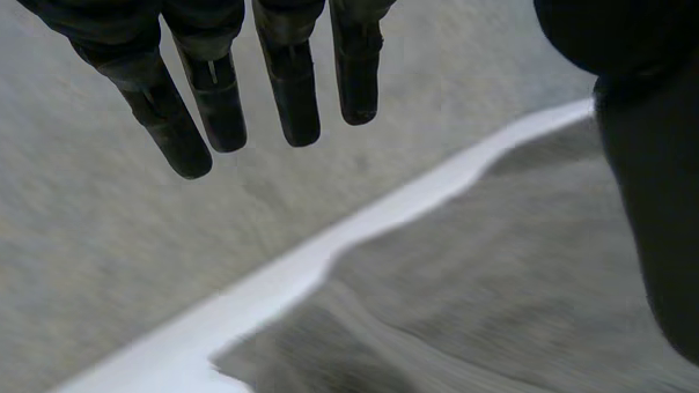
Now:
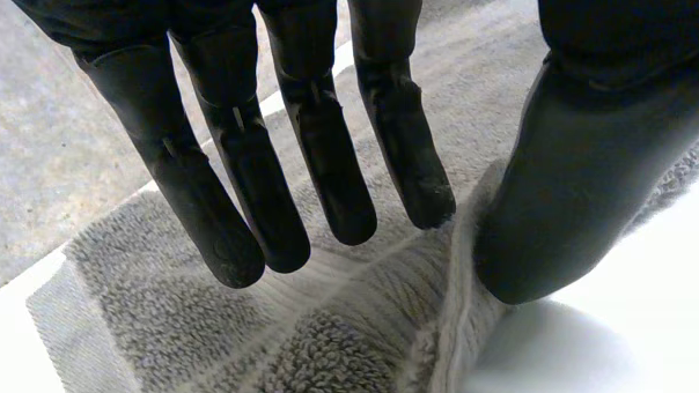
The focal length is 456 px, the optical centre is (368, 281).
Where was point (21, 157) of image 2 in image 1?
[169, 240]
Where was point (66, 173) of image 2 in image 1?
[199, 256]
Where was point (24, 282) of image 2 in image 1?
[151, 344]
